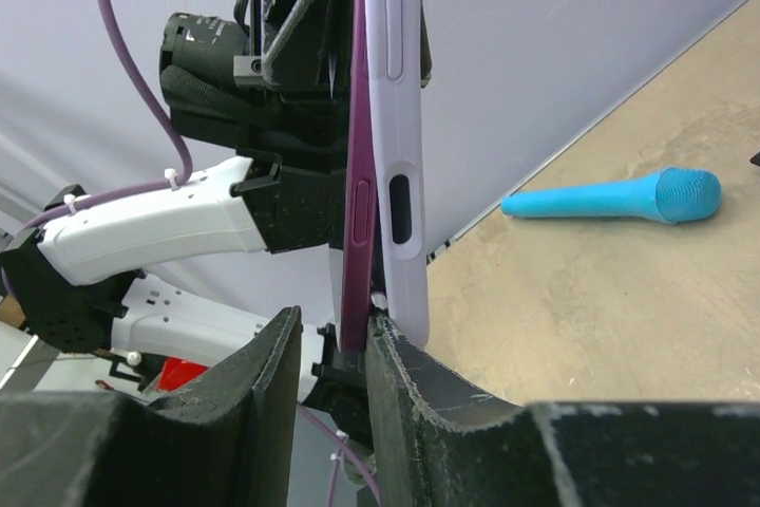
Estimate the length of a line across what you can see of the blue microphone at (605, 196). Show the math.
Real size ≈ 22.1 cm
Endpoints: (508, 196), (721, 196)
Size in the image = 721 - 508 = 213 px
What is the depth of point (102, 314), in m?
0.403
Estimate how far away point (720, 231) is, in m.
0.378
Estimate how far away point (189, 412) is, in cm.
6.7
